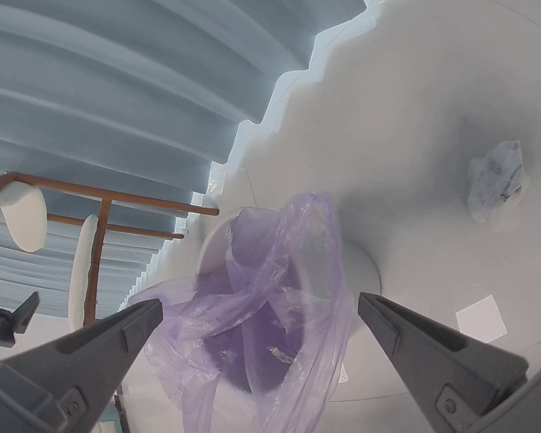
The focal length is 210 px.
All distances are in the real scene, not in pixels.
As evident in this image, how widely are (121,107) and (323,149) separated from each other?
545 mm

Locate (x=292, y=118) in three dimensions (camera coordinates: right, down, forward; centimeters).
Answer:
(6.4, -27.7, 56.9)

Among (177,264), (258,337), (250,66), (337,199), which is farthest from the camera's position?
(177,264)

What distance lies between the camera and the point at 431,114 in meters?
0.30

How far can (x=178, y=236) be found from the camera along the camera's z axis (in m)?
0.99

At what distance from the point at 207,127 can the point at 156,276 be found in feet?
3.22

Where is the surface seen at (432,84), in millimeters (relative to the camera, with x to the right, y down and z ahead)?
(314, -242, 302)

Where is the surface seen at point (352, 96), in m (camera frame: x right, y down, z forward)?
(0.195, -0.275, 0.434)

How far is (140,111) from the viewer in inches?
19.30

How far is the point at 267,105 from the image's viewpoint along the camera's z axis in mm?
620

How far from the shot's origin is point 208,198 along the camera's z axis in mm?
839

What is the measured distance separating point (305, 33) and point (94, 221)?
2.682 feet

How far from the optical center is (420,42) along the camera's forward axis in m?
0.31

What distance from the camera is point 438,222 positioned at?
0.951 feet

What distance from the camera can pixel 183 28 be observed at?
38.0 cm

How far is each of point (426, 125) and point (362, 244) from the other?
0.25 m

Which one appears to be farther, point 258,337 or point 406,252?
point 406,252

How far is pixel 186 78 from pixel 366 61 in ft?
1.47

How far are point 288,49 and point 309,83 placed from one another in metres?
0.12

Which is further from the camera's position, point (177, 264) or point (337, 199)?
point (177, 264)

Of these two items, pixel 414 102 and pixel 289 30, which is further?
pixel 289 30

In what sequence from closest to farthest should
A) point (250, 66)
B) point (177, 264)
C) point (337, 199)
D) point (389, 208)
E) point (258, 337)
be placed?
point (258, 337) < point (389, 208) < point (337, 199) < point (250, 66) < point (177, 264)

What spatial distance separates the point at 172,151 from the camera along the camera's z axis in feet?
2.23
